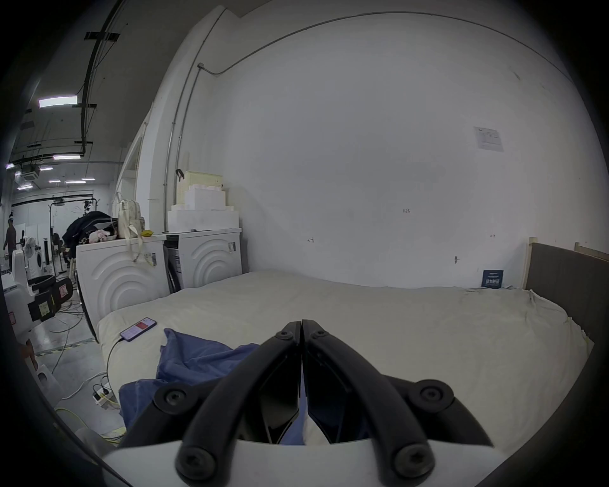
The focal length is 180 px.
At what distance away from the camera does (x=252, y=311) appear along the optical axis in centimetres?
71.9

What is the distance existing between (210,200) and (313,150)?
2.811ft

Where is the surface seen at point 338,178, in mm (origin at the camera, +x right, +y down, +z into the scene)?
(227, -440, 1152)

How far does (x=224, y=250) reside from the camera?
129.6 cm

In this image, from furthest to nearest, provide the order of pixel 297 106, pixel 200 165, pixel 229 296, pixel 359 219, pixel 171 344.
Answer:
pixel 200 165, pixel 297 106, pixel 359 219, pixel 229 296, pixel 171 344

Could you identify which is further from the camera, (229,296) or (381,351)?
(229,296)

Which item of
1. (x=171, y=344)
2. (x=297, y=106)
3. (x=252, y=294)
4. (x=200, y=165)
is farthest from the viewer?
(x=200, y=165)

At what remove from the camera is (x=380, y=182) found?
3.376ft

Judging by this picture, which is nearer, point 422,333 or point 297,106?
point 422,333

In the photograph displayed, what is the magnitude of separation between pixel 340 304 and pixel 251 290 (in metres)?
0.49

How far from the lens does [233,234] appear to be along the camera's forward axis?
138.6cm

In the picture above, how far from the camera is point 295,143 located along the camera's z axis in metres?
1.27

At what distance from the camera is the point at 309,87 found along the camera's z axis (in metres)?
1.14

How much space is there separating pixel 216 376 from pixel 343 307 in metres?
0.59

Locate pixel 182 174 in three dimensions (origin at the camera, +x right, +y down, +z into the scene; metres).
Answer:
(-1.035, -0.584, 1.228)

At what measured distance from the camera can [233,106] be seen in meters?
1.54

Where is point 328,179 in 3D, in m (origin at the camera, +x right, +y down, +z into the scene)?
(0.160, -0.441, 1.188)

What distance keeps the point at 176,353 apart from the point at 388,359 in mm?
608

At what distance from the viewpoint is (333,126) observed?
111.4cm

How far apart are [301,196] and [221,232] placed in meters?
0.66

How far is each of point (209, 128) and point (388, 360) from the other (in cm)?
265.4

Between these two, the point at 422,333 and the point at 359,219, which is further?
the point at 359,219

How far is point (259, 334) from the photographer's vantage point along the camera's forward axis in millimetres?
555
